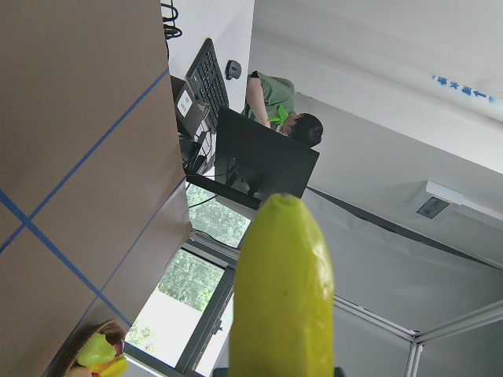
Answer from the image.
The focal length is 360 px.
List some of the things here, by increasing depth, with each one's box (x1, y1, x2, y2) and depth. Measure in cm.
- black cable: [160, 0, 182, 60]; 78.2 cm
- brown wicker basket: [47, 320, 126, 377]; 84.7 cm
- green toy pear: [77, 333, 116, 367]; 87.5 cm
- black computer monitor: [215, 108, 319, 200]; 114.2 cm
- black keyboard: [186, 38, 229, 134]; 117.3 cm
- black computer mouse: [226, 60, 241, 80]; 138.2 cm

